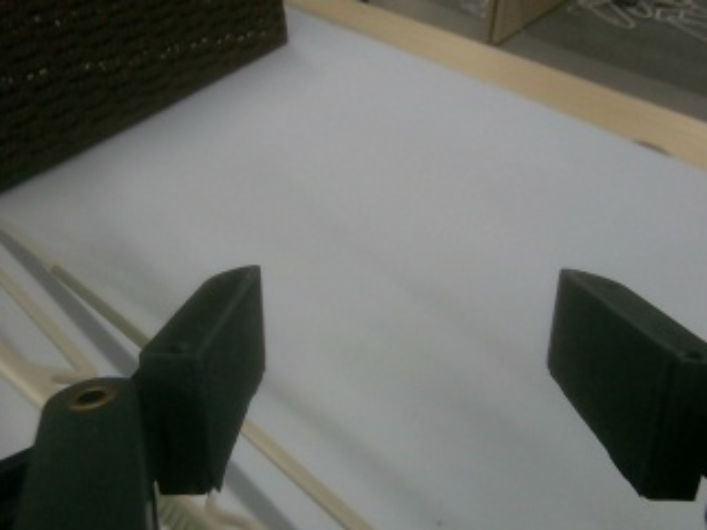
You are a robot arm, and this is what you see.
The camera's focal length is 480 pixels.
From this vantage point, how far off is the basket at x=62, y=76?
~36.4cm
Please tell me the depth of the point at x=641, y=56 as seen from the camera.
~169.4cm
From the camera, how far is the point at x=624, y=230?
~31.4cm
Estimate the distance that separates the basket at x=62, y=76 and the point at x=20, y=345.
~20.7cm
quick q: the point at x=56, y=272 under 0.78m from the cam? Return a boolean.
true
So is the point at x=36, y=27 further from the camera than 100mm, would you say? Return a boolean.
true
